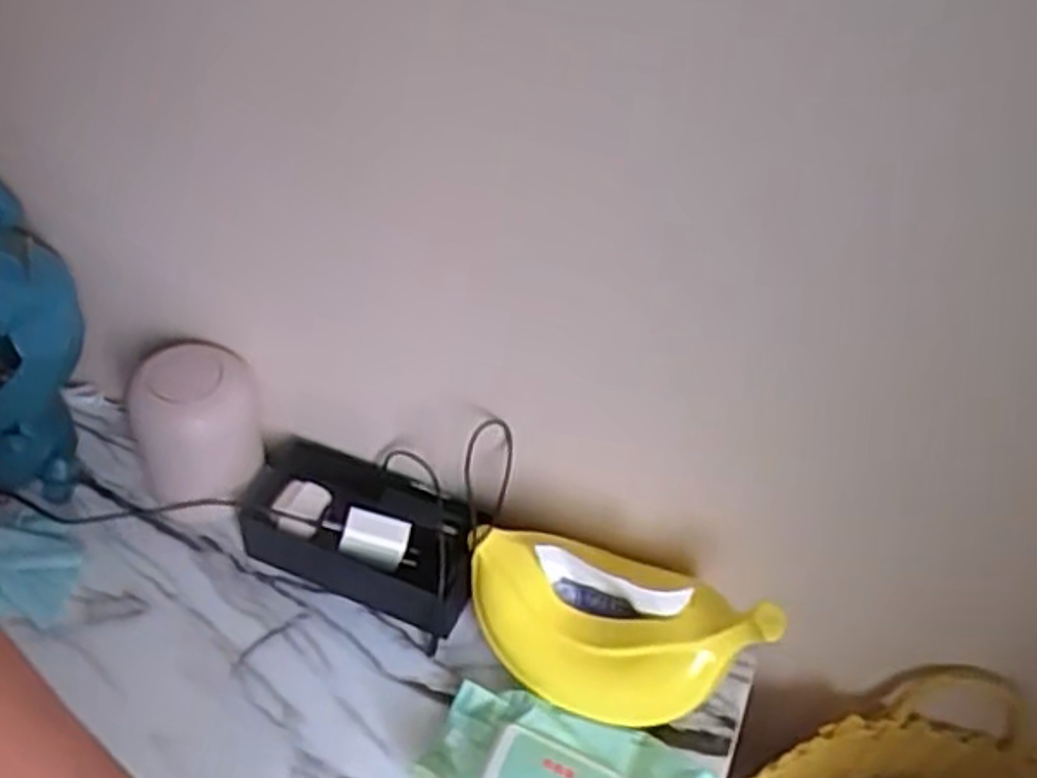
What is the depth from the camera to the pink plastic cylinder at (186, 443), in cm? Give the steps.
Opposite edges: (197, 340), (197, 524)
True size parallel to the image plane ~ 15.0 cm
Size in the image = 524 - 340 = 184 px
Focal length ~ 1010 px
Depth = focal length * true size / size in the image = 1010 * 15.0 / 184 = 82.3 cm
